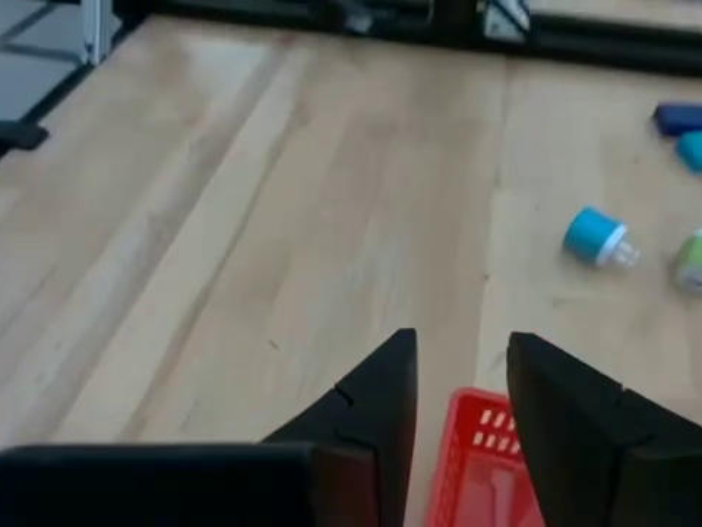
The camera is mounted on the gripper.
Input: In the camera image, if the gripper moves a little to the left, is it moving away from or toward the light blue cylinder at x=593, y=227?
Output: Away from
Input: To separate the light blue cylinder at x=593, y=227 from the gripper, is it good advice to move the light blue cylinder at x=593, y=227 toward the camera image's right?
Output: Yes
